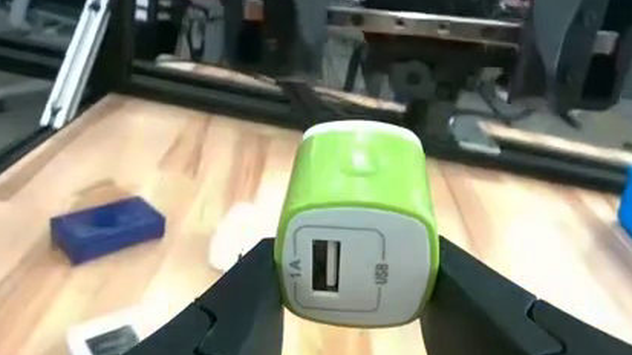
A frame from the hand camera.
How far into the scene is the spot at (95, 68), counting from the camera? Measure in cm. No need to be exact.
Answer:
53
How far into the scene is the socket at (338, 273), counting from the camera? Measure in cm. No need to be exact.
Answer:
9
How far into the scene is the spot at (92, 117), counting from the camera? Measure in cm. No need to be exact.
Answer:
48
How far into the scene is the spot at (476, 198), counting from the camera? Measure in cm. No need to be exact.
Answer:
50
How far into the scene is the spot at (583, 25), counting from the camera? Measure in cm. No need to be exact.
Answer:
19
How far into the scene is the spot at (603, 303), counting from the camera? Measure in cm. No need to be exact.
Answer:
38
